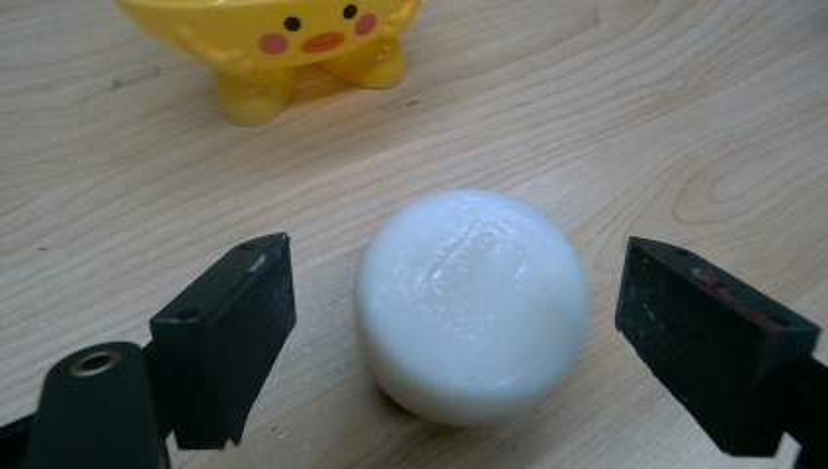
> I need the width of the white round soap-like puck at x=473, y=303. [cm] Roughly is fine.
6 centimeters
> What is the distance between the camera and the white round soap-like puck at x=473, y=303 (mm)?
105 millimeters
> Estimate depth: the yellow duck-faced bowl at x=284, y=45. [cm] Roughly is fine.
15 centimeters
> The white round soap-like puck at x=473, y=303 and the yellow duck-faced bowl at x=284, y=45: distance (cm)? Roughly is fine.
12 centimeters
